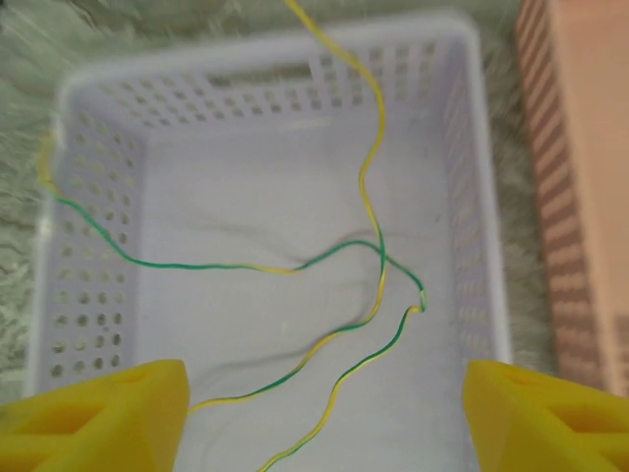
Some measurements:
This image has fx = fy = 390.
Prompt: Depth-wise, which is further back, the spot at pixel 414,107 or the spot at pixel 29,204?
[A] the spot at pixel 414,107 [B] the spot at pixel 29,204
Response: B

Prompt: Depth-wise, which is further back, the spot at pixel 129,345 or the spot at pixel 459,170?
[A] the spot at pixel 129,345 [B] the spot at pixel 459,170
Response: A

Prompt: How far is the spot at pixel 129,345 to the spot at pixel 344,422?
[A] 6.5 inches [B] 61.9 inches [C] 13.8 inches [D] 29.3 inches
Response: A

